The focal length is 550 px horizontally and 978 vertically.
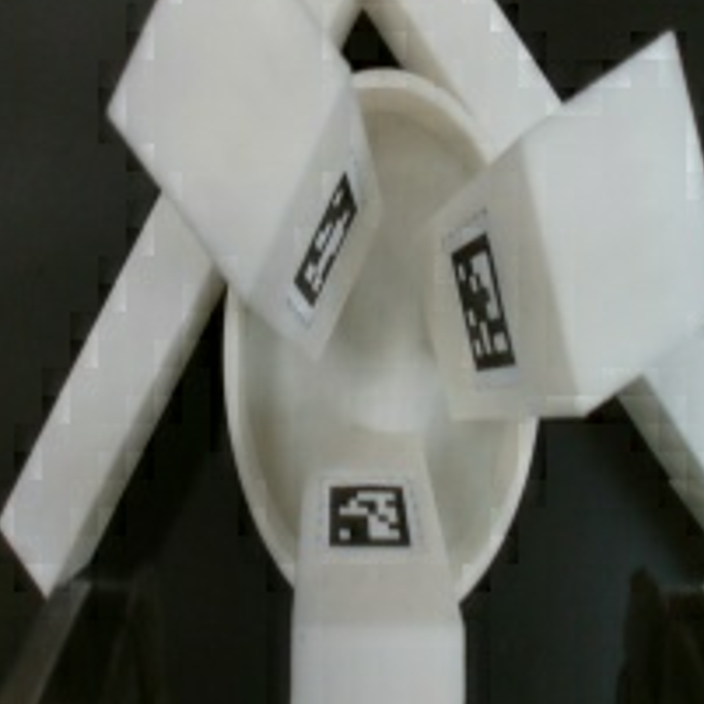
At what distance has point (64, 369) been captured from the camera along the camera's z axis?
200 mm

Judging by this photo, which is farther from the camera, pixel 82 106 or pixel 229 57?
pixel 82 106

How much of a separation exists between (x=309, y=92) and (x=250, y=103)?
0.011 meters

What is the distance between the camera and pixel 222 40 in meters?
0.101

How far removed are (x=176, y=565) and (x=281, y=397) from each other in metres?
0.055

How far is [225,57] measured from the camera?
101 millimetres

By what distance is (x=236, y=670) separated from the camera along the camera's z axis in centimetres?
20.3

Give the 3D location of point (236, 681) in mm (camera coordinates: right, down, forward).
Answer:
(-42, 67, 203)

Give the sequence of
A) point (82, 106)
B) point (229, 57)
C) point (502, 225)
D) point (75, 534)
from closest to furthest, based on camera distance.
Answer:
point (229, 57)
point (502, 225)
point (75, 534)
point (82, 106)

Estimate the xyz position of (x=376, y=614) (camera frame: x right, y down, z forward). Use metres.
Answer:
(0.005, 0.031, 0.116)

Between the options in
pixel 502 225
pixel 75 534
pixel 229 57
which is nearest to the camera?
pixel 229 57

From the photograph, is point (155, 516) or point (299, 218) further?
point (155, 516)

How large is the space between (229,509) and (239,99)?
11.9 cm

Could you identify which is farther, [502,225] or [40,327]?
[40,327]

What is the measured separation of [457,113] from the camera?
165 millimetres

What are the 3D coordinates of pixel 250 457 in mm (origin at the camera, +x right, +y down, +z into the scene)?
(-30, 18, 166)

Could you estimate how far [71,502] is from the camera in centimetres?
17.0

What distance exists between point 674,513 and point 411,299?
0.110 m

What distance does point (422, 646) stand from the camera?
0.113 meters

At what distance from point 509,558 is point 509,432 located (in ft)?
0.135

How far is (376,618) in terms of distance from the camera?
11.5 cm

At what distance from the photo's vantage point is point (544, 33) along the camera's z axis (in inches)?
8.12

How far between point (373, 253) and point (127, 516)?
10.3cm
